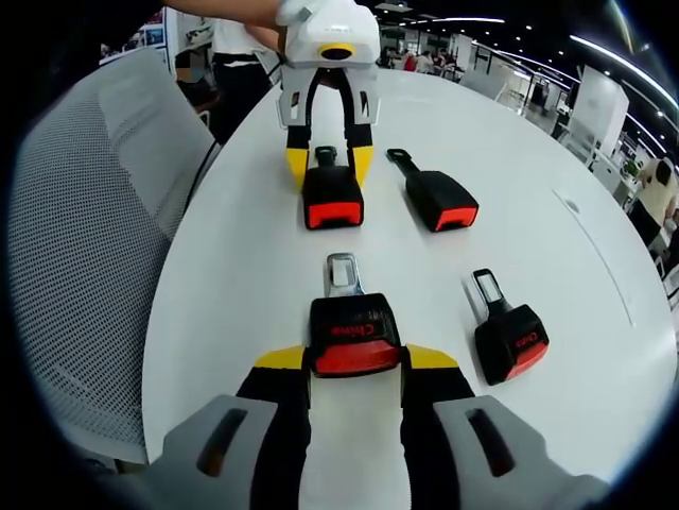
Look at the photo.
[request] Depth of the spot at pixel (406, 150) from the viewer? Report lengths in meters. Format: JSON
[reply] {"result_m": 0.308}
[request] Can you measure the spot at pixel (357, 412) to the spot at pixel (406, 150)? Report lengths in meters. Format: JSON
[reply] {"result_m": 0.329}
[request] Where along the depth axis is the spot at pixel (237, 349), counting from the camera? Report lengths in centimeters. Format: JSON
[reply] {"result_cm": 12.9}
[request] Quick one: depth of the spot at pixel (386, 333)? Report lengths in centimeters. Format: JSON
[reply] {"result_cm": 11.7}
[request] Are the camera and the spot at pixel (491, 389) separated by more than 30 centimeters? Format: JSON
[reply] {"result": false}
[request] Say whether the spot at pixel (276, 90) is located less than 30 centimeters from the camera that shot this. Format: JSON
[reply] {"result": false}
